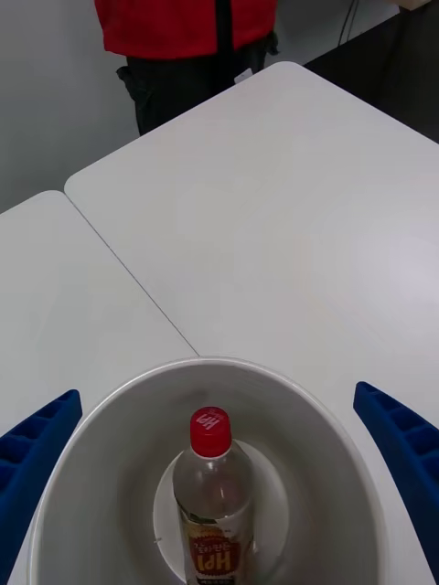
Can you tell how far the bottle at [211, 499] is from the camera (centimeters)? Along the camera's viewing axis, the bottle at [211, 499] is 25.7 cm out.
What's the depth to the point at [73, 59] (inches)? The depth of the point at [73, 59] is 51.5 in.
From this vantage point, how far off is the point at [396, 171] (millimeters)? The range from the camera to the point at [396, 171] is 638 mm.
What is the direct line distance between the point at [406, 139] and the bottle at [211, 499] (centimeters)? The distance from the point at [406, 139] to the bottle at [211, 499] is 71.3 cm.
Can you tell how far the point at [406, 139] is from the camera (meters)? The point at [406, 139] is at a depth of 0.677 m.
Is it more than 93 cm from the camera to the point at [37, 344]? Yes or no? No.
